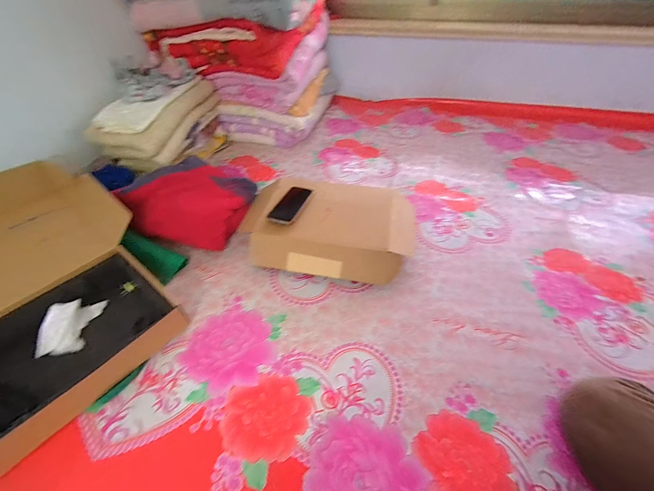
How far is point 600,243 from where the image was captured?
0.750 meters

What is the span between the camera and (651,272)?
673 millimetres

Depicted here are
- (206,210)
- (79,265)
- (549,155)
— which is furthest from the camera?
(549,155)

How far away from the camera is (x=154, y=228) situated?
689 millimetres

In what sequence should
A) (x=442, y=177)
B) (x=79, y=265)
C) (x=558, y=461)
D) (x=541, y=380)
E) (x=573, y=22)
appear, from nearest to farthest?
(x=558, y=461) < (x=541, y=380) < (x=79, y=265) < (x=442, y=177) < (x=573, y=22)

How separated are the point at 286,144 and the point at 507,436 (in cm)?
107.9

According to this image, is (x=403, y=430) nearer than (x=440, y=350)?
Yes

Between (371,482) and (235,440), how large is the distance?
23.6cm

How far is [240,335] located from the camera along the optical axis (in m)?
0.605

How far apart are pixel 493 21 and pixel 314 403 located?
1867 millimetres

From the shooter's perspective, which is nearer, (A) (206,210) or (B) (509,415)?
(B) (509,415)

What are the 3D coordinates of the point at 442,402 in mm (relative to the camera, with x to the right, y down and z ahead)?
(216, 293, 515)

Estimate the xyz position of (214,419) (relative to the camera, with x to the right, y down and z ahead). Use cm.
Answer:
(-20.4, 31.4, 49.9)

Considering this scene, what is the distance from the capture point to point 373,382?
0.540 meters

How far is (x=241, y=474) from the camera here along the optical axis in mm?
451

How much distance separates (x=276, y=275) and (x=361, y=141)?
0.759m

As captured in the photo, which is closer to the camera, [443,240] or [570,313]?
[570,313]

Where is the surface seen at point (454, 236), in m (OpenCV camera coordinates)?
(0.363, -0.025, 0.784)

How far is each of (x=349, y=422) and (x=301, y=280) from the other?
0.322 metres

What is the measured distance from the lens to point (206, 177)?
0.764 metres

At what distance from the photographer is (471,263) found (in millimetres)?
720

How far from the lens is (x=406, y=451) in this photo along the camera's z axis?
46.7cm

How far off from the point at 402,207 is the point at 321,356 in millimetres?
447
